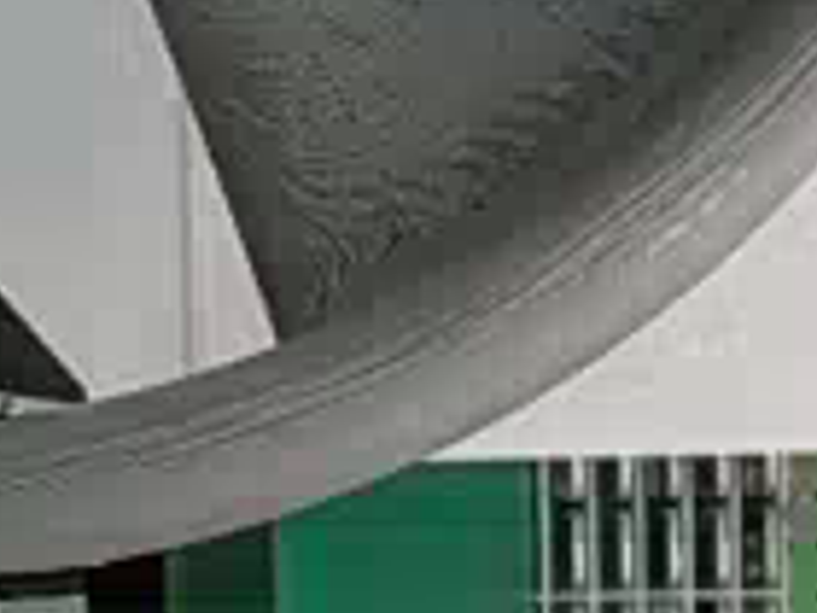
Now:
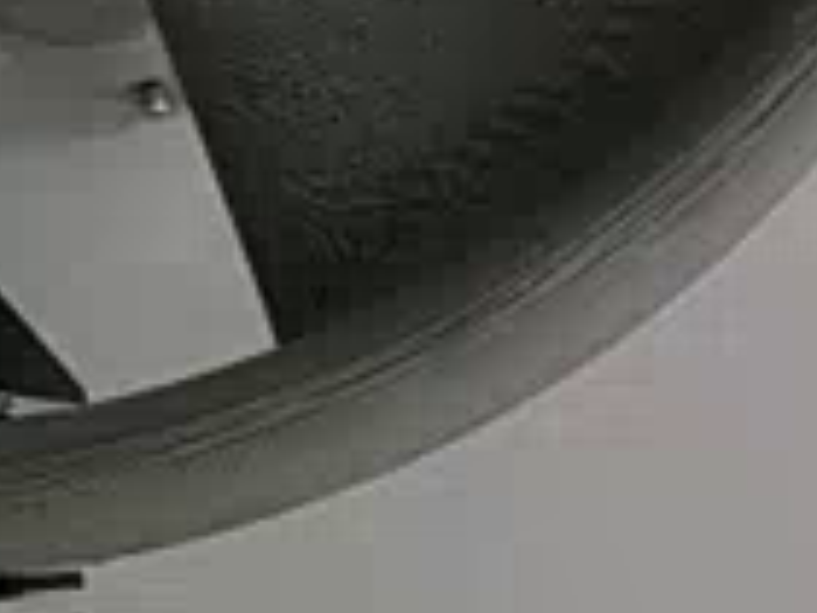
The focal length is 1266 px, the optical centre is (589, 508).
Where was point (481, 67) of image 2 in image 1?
moved
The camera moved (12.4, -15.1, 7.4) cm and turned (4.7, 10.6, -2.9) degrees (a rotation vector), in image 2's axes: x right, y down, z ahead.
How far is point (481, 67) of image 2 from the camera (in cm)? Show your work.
In image 1: it moved, so can't triangulate
Estimated depth ≈ 13.7 cm
